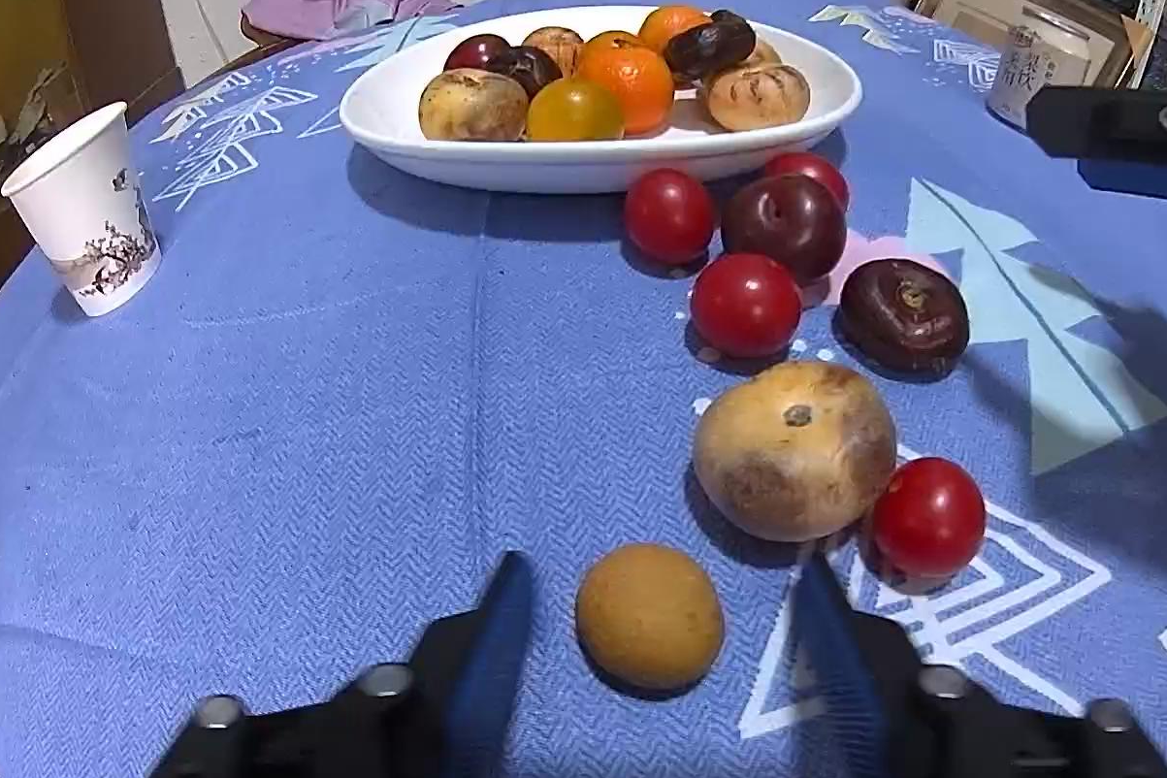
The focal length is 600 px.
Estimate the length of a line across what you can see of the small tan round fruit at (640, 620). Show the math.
Physical size ≈ 2.9 cm
Endpoints: (572, 620), (725, 620)
Size in pixels = 725 - 572 = 153 px
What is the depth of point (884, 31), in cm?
45.1
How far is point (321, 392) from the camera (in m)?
0.16
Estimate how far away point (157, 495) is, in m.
0.13
